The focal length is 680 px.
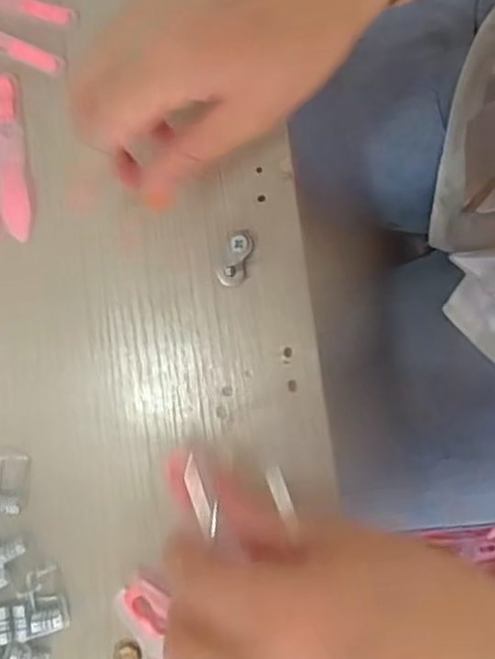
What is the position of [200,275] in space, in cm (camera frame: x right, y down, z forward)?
(-2.1, -2.6, 31.1)

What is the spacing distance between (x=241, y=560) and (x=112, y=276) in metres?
0.130

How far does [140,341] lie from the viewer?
0.316 metres

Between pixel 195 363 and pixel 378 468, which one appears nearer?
pixel 195 363

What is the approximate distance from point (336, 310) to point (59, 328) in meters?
0.244

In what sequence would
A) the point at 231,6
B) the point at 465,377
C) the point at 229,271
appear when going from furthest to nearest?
the point at 465,377, the point at 229,271, the point at 231,6

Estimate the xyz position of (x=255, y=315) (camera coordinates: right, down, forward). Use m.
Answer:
(0.004, -0.009, 0.311)

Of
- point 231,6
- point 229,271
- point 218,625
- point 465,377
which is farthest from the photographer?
point 465,377

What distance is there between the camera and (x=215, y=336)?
1.024 feet

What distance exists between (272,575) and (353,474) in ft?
0.874

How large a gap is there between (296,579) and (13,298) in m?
0.171

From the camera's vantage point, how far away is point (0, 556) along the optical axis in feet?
1.056

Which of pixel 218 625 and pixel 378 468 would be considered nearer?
pixel 218 625

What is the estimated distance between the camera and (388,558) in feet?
0.821

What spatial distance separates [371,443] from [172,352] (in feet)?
0.758

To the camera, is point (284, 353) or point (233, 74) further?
point (284, 353)

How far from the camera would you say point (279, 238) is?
0.307 metres

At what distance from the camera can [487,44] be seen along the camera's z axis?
44.6 centimetres

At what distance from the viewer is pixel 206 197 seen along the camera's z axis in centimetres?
30.9

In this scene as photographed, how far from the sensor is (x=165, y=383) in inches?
12.39

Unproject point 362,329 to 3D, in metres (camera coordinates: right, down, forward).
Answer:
(0.083, -0.004, 0.504)

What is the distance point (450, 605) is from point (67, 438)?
0.554 feet

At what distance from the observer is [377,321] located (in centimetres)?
50.4
